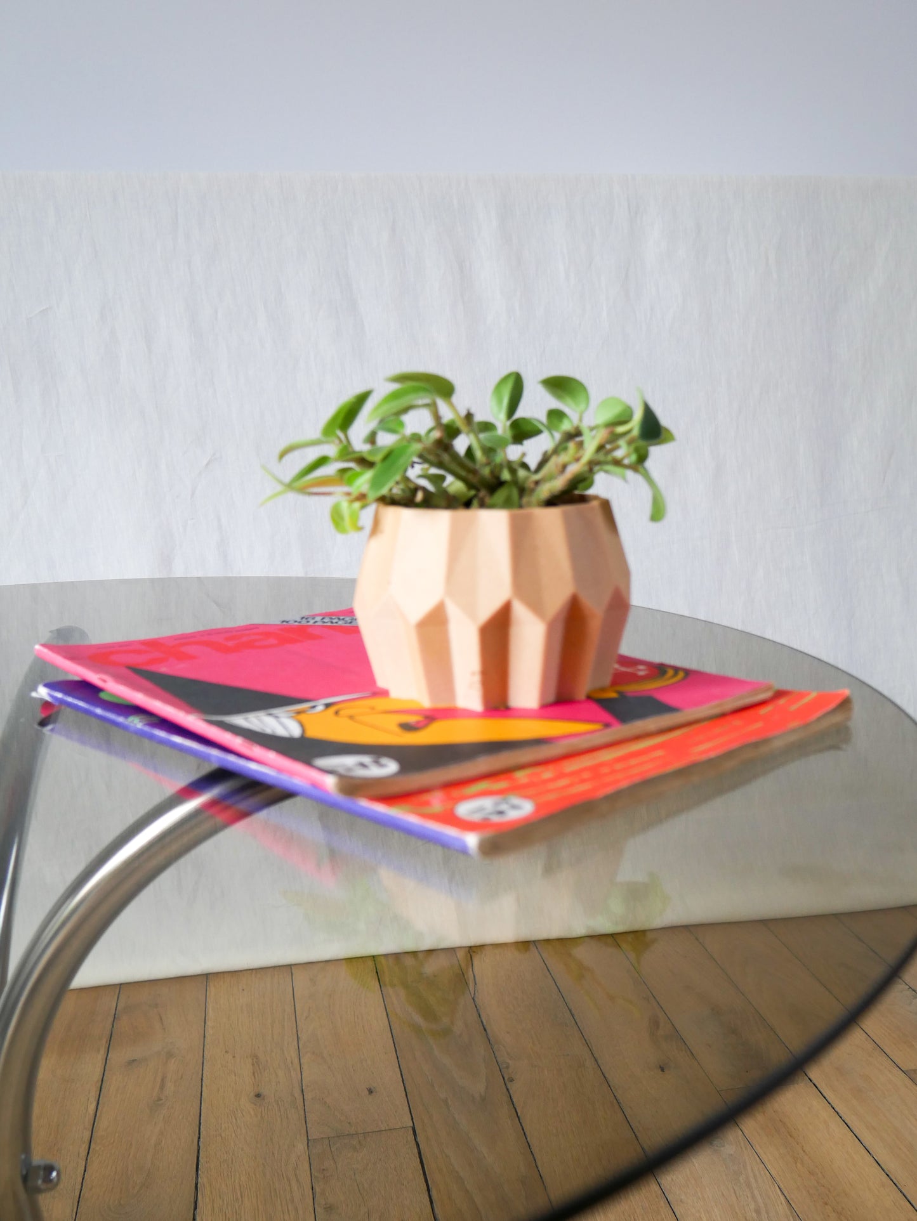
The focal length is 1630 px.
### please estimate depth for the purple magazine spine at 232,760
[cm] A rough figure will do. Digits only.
59

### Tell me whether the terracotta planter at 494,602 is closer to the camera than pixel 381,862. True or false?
false

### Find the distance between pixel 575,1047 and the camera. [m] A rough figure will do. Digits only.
0.49

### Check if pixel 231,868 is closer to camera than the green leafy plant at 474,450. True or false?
true

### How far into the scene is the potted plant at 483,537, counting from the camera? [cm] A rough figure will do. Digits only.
64

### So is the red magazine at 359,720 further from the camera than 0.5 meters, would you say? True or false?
true

